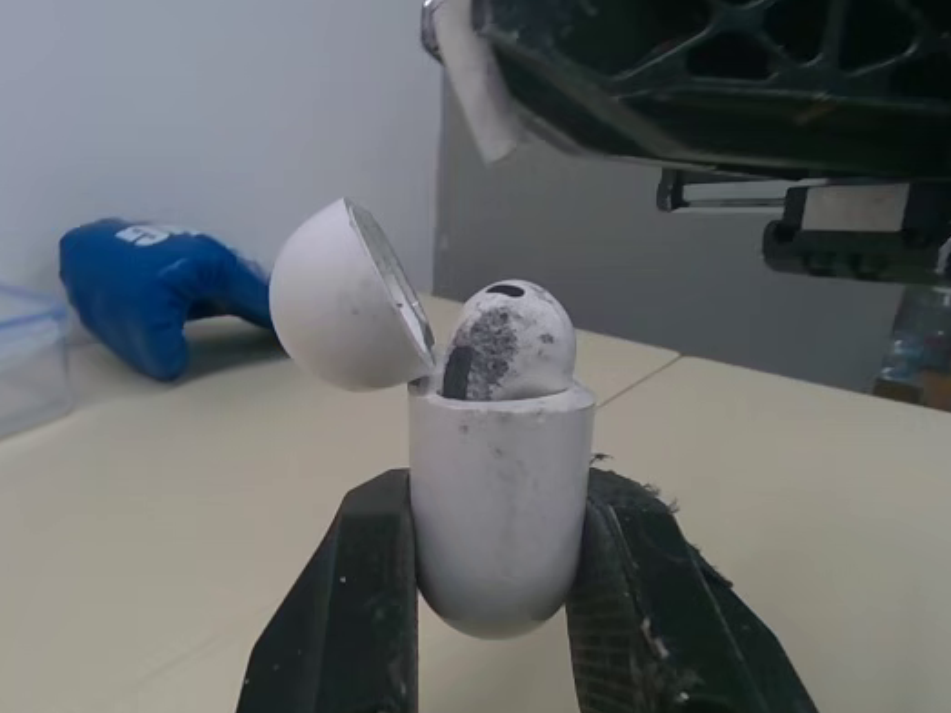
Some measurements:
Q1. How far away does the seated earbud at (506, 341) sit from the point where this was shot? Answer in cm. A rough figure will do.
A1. Around 7 cm

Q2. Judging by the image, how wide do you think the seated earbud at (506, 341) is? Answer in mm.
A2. Around 13 mm

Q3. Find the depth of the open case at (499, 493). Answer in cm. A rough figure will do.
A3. Around 7 cm

